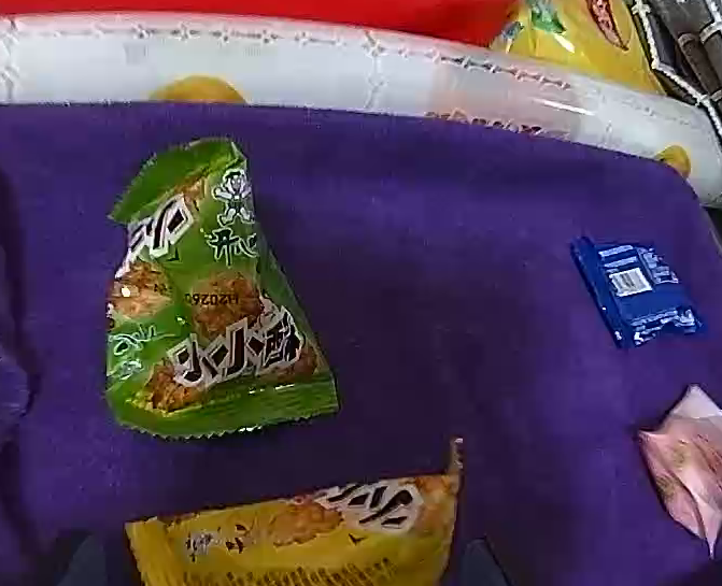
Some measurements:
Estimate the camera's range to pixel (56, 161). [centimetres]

18.3 cm.

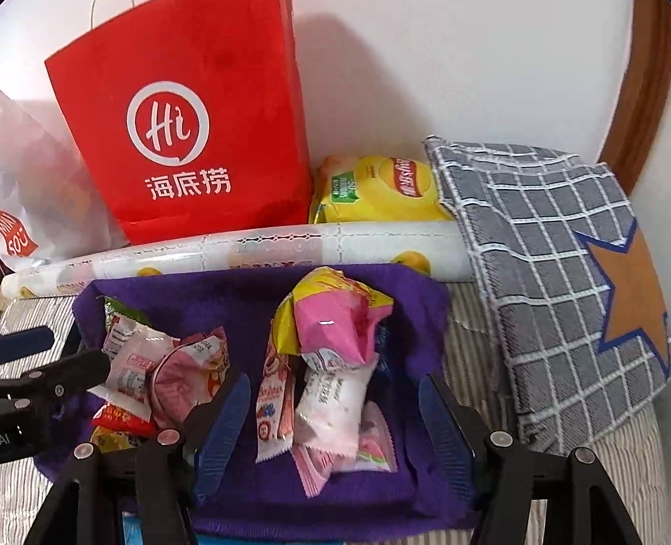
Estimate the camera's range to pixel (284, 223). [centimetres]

30.2 cm.

